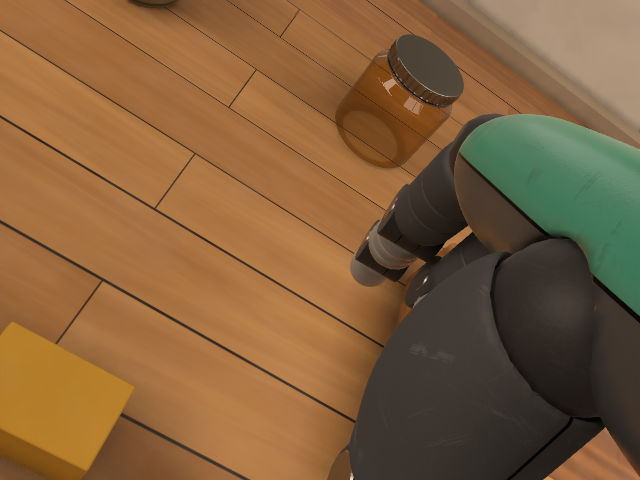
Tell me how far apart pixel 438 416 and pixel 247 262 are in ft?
1.54

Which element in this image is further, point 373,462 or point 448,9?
point 448,9

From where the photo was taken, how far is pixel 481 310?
0.10 meters

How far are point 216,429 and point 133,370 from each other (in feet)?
0.27

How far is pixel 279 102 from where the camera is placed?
2.320ft

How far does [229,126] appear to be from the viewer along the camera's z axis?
64.3 centimetres

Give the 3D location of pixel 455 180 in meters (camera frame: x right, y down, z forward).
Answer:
(0.035, -0.015, 0.147)

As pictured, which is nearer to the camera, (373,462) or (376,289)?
(373,462)

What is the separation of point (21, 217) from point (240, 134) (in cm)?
25.4

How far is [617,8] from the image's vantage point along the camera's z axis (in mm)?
2695

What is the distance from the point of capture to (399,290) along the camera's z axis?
2.099 feet

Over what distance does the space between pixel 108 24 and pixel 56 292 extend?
0.33 meters

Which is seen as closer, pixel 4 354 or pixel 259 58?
pixel 4 354

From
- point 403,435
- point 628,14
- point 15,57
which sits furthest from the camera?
point 628,14

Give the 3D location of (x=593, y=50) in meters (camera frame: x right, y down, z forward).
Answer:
(1.361, -0.943, 2.856)

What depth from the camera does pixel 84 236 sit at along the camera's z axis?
0.49 m

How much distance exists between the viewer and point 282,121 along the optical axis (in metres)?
0.69

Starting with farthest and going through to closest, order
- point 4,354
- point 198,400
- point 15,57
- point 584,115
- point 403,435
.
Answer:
1. point 584,115
2. point 15,57
3. point 198,400
4. point 4,354
5. point 403,435

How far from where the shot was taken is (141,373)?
45.2 centimetres

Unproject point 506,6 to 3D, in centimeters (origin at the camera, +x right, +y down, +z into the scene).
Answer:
(91.9, -115.1, 282.8)

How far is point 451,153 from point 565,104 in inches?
123.47

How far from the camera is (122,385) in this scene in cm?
38.1

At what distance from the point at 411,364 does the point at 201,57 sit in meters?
0.64
